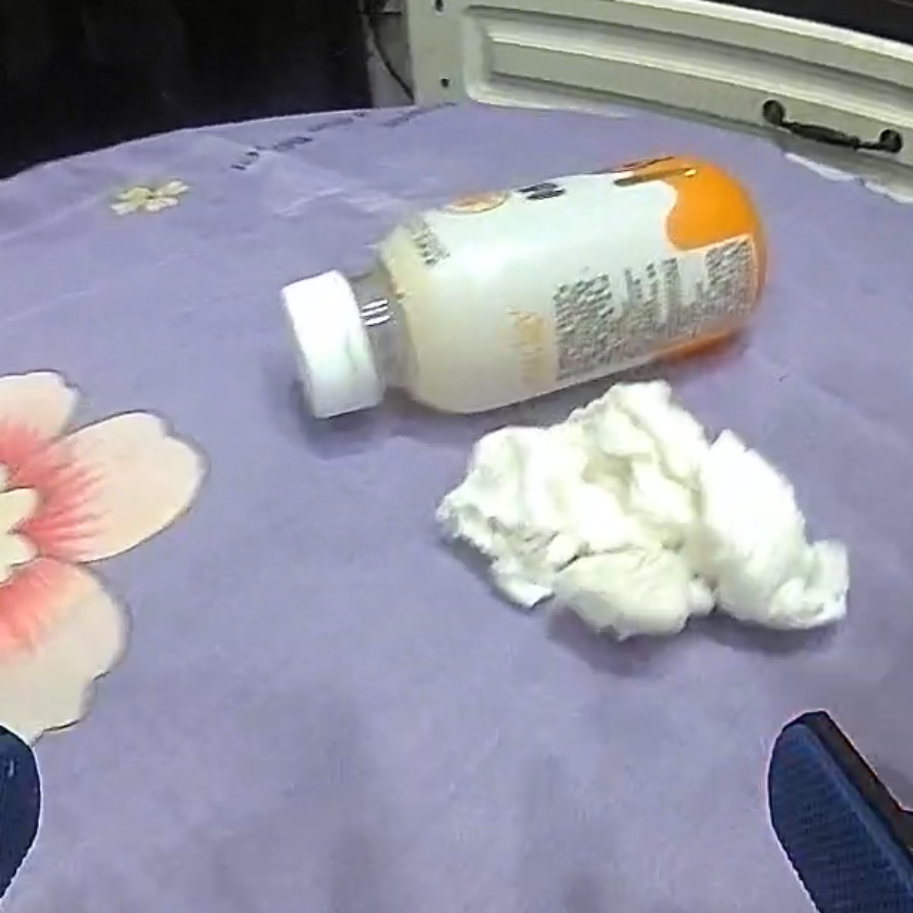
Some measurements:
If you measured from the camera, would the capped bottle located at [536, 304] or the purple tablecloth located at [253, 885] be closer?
purple tablecloth

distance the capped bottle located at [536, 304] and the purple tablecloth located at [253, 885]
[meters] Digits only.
0.160

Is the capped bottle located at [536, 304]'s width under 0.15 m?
Yes

